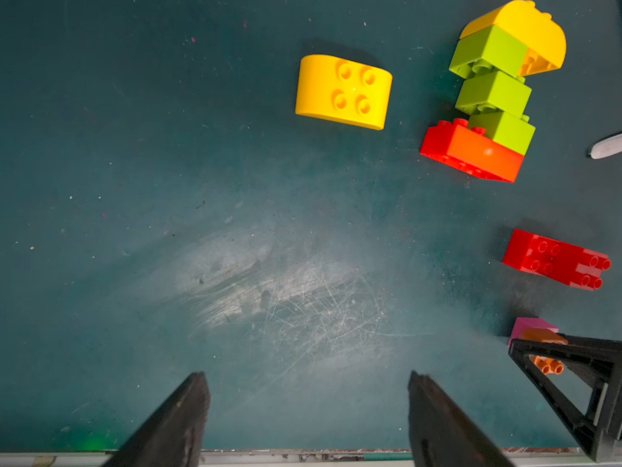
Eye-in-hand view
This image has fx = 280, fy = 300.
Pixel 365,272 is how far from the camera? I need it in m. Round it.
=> Approx. 0.23 meters
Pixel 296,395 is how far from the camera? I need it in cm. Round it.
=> Approx. 25 centimeters
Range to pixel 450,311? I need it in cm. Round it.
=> Approx. 27 centimeters
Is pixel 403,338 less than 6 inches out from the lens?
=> No
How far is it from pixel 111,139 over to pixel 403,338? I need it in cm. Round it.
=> Approx. 26 centimeters
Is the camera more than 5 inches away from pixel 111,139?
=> Yes
